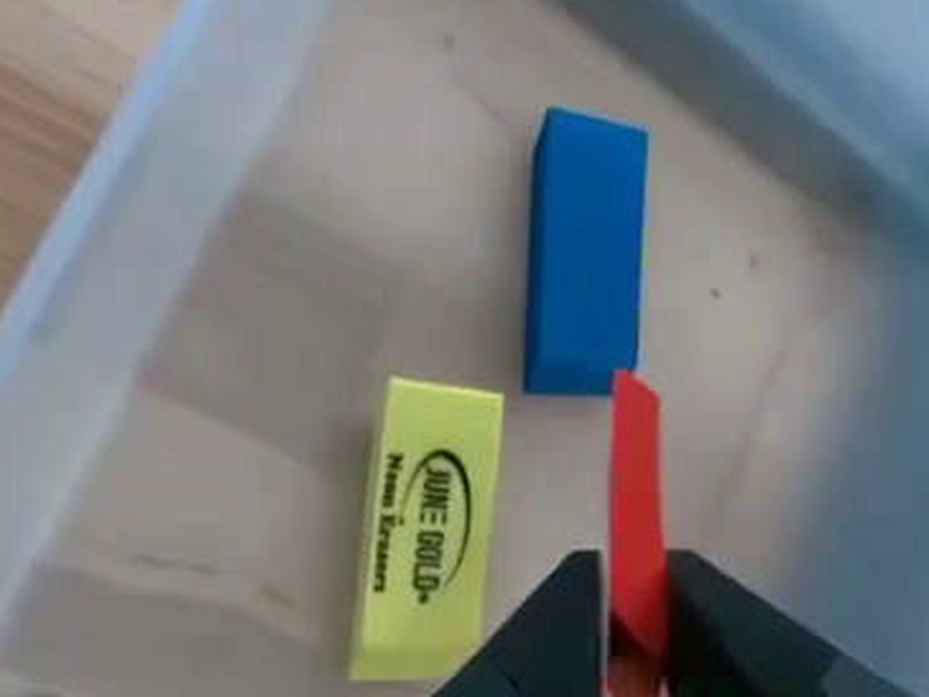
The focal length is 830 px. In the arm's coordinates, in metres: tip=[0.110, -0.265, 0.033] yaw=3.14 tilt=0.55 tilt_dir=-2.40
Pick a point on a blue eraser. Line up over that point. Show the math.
Blue eraser: pixel (585, 251)
Going straight down, the gripper lands at: (514, 544)
Offset right in the picture: about 0.009 m
Offset up in the picture: about 0.052 m
Picture right, in the arm's axes = (cos(yaw), sin(yaw)) = (cos(3.14), sin(3.14)) = (-1.000, 0.002)
Picture up, in the arm's axes = (-sin(yaw), cos(yaw)) = (-0.002, -1.000)
Move = offset right * picture right + offset up * picture up = 0.009 * (-1.000, 0.002) + 0.052 * (-0.002, -1.000) = (-0.009, -0.052) m
New position = tip + move = (0.110, -0.265) + (-0.009, -0.052) = (0.101, -0.317) m
Length of the move = sqrt((-0.009)^2 + (-0.052)^2) = 0.053 m
Lined up to begin with (within 0.02 m)? 0.053 >= 0.02, so no
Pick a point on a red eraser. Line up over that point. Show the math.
Red eraser: pixel (634, 534)
Going straight down, the gripper lands at: (514, 544)
Offset right in the picture: about -0.007 m (measured parallel to the ground, though from here the point appears right of the landing spot)
Offset up in the picture: about 0.007 m
Picture right, in the arm's axes = (cos(yaw), sin(yaw)) = (cos(3.14), sin(3.14)) = (-1.000, 0.002)
Picture up, in the arm's axes = (-sin(yaw), cos(yaw)) = (-0.002, -1.000)
Move = offset right * picture right + offset up * picture up = -0.007 * (-1.000, 0.002) + 0.007 * (-0.002, -1.000) = (0.007, -0.007) m
New position = tip + move = (0.110, -0.265) + (0.007, -0.007) = (0.117, -0.272) m
Length of the move = sqrt(0.007^2 + (-0.007)^2) = 0.010 m
Lined up to begin with (within 0.02 m)? 0.010 < 0.02, so yes
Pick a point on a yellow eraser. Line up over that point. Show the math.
Yellow eraser: pixel (424, 524)
Going straight down, the gripper lands at: (514, 544)
Offset right in the picture: about -0.019 m
Offset up in the picture: about 0.005 m
Picture right, in the arm's axes = (cos(yaw), sin(yaw)) = (cos(3.14), sin(3.14)) = (-1.000, 0.002)
Picture up, in the arm's axes = (-sin(yaw), cos(yaw)) = (-0.002, -1.000)
Move = offset right * picture right + offset up * picture up = -0.019 * (-1.000, 0.002) + 0.005 * (-0.002, -1.000) = (0.019, -0.005) m
New position = tip + move = (0.110, -0.265) + (0.019, -0.005) = (0.129, -0.270) m
Length of the move = sqrt(0.019^2 + (-0.005)^2) = 0.01965 m
Lined up to begin with (within 0.02 m)? 0.01965 < 0.02, so yes
